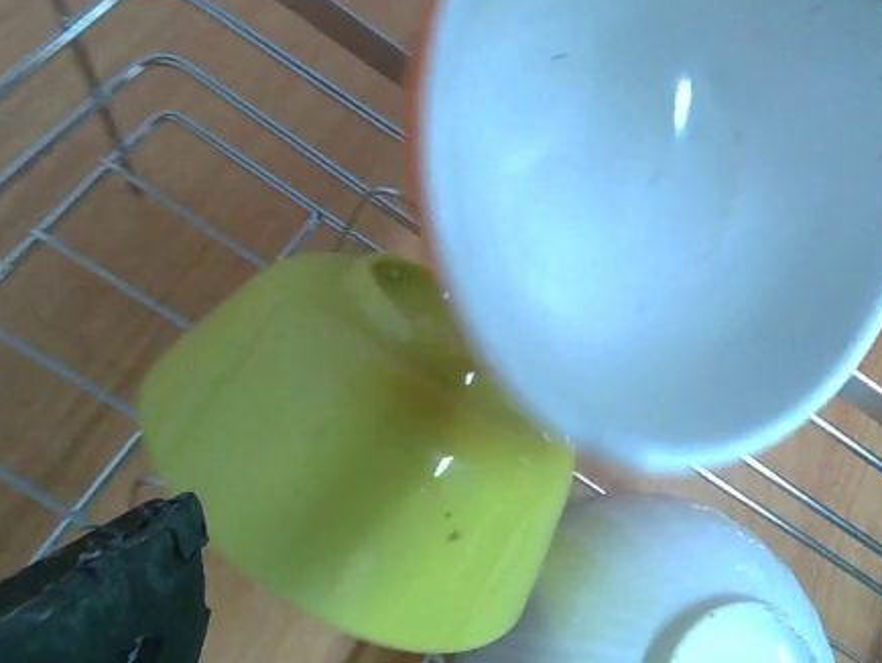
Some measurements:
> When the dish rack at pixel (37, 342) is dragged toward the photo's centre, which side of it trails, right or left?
Left
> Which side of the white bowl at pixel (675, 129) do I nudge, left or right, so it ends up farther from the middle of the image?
Left
